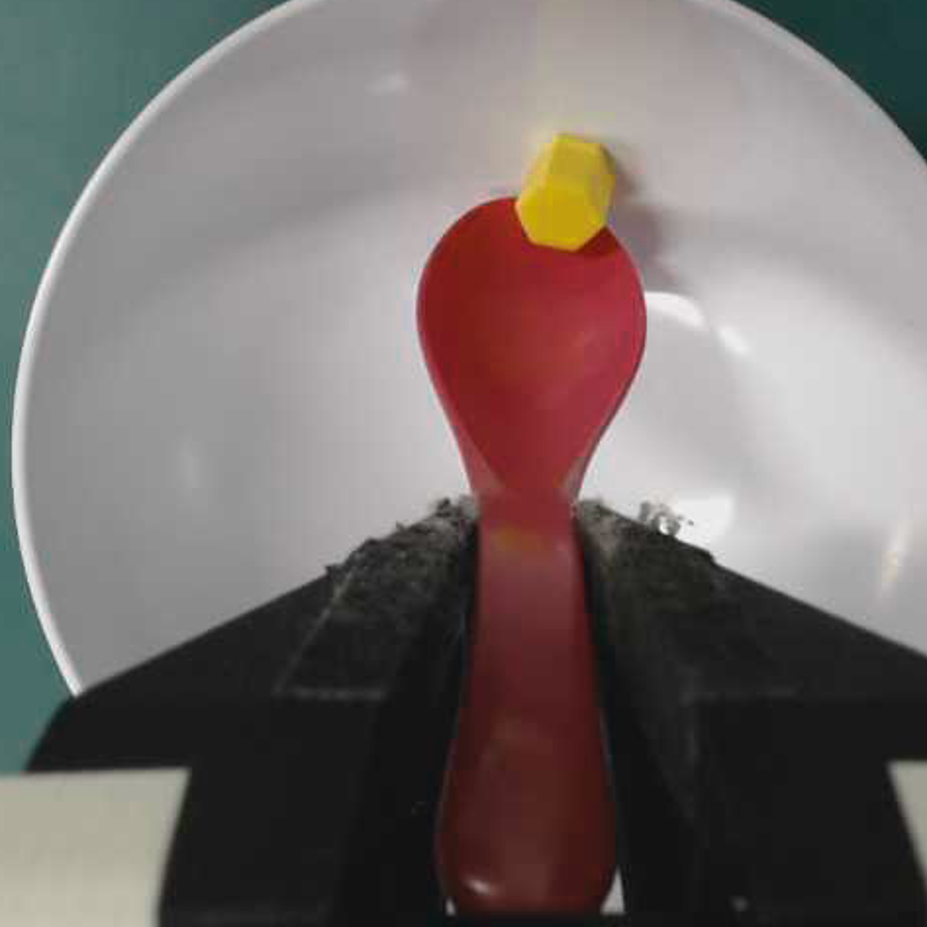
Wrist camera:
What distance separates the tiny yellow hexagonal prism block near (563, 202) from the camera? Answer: 199 millimeters
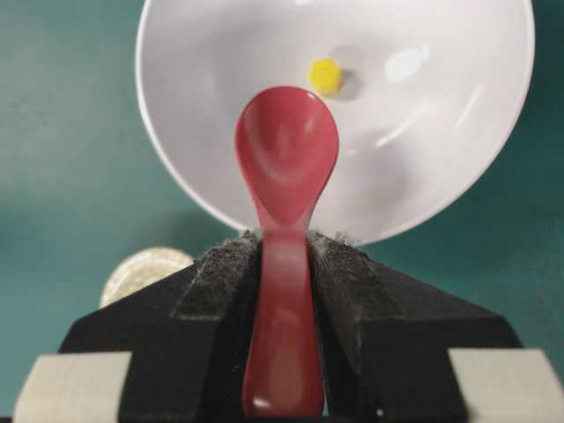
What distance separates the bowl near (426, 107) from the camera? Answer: 258 millimeters
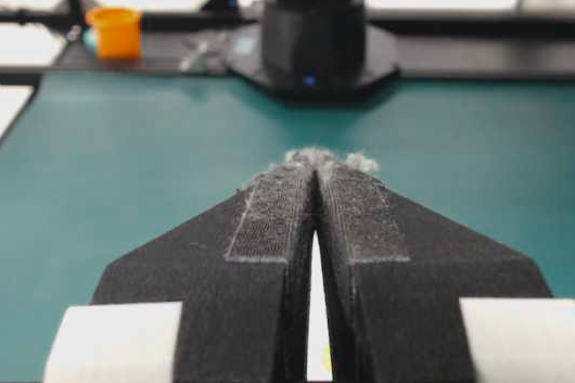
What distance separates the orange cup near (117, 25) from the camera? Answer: 843 millimeters
